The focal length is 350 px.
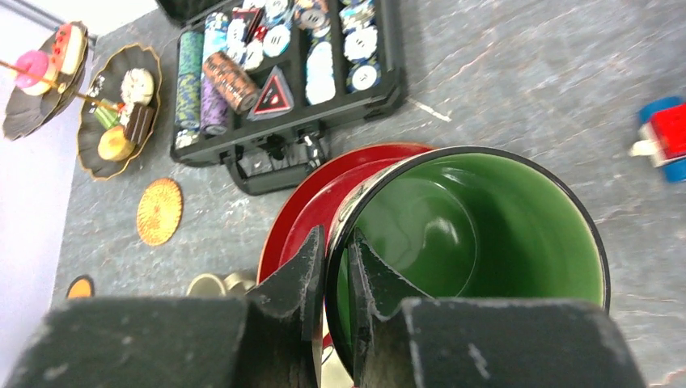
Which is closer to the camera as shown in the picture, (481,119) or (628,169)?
(628,169)

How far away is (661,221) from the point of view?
0.873ft

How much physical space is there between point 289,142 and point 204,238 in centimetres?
19.3

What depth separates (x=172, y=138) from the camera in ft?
1.603

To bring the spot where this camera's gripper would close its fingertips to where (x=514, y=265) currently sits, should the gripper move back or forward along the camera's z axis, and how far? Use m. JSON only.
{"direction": "forward", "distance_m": 0.029}

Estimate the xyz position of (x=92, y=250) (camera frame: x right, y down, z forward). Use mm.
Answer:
(-450, 100, 628)

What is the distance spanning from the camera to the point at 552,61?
0.323 m

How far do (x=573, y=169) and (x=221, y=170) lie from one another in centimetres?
42.9

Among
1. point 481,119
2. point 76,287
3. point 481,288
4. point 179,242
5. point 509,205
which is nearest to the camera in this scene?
point 509,205

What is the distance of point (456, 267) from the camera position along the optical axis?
206 mm

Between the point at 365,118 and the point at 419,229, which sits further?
the point at 365,118

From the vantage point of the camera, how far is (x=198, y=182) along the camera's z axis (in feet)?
1.721

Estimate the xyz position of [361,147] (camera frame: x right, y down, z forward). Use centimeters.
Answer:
(2.1, -5.1, 37.2)

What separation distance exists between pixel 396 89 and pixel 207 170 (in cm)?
31.5

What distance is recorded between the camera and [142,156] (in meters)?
0.606

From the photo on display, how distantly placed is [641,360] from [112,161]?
0.735 meters

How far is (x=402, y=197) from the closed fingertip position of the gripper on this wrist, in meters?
0.070

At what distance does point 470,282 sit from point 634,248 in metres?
0.168

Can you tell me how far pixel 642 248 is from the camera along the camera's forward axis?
268 mm

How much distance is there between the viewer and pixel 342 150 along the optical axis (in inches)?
16.29

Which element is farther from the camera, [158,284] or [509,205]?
[158,284]

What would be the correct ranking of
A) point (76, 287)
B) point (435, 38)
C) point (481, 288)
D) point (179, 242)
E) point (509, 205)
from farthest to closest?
1. point (76, 287)
2. point (179, 242)
3. point (435, 38)
4. point (481, 288)
5. point (509, 205)

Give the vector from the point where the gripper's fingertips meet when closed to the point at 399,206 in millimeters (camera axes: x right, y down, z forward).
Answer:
(36, -10, 58)

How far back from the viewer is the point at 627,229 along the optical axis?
274 millimetres

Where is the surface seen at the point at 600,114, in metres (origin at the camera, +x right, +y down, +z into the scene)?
(0.223, -0.069, 0.297)

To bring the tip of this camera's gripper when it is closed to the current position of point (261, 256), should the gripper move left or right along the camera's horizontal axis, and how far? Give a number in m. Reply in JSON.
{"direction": "left", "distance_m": 0.091}

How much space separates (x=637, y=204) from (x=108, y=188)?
2.484 ft
